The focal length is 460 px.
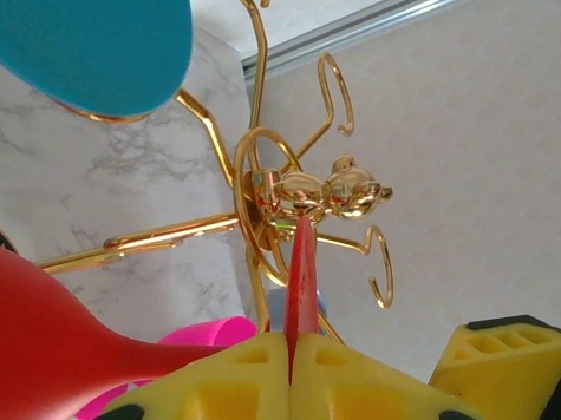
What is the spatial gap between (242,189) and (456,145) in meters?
0.641

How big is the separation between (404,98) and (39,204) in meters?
0.586

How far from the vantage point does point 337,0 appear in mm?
744

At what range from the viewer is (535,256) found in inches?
26.77

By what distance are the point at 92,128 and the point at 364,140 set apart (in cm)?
46.4

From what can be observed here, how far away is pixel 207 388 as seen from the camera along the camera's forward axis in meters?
0.071

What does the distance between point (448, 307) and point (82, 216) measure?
558mm

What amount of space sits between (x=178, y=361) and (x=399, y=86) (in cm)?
73.9

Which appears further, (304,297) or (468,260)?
(468,260)

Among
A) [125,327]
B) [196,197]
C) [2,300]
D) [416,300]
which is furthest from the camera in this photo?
[416,300]

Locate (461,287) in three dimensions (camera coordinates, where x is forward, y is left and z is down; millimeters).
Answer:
(724, -286, 122)

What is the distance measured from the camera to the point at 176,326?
1.795 ft

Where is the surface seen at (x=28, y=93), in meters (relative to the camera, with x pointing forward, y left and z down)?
(0.441, 0.239, -0.111)

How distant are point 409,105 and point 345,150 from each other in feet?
0.430

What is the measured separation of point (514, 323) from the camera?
0.596 feet

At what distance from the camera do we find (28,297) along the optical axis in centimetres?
12.6

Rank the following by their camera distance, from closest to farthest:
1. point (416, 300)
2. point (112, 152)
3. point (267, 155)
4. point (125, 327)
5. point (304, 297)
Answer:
point (304, 297) < point (125, 327) < point (112, 152) < point (416, 300) < point (267, 155)

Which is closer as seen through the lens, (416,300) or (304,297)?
(304,297)

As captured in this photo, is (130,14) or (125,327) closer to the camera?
(130,14)

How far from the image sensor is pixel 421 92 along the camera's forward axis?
0.766 m

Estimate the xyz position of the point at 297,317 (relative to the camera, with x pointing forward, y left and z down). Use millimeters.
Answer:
(92, -3, 22)

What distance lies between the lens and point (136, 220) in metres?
0.529

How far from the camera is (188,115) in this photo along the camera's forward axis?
669 mm
